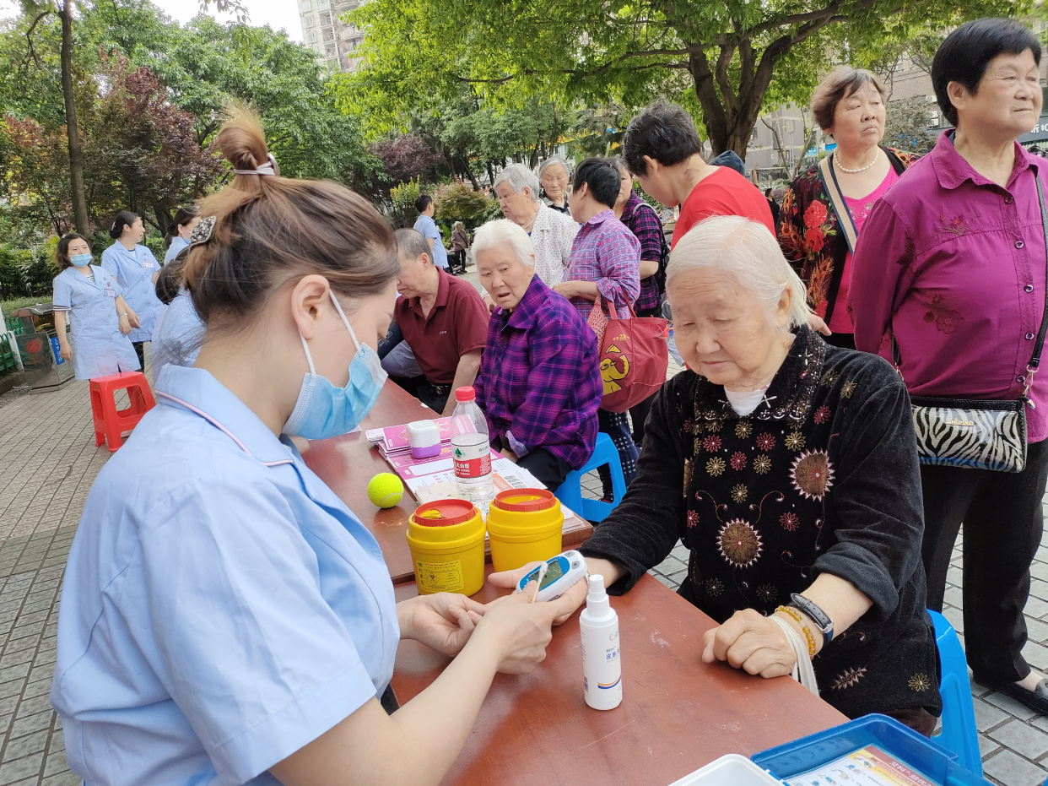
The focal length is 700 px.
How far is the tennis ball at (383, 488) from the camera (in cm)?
219.3
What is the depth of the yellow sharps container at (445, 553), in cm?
156.9
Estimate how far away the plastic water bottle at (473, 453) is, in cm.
204.5
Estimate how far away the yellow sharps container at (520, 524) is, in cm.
160.4
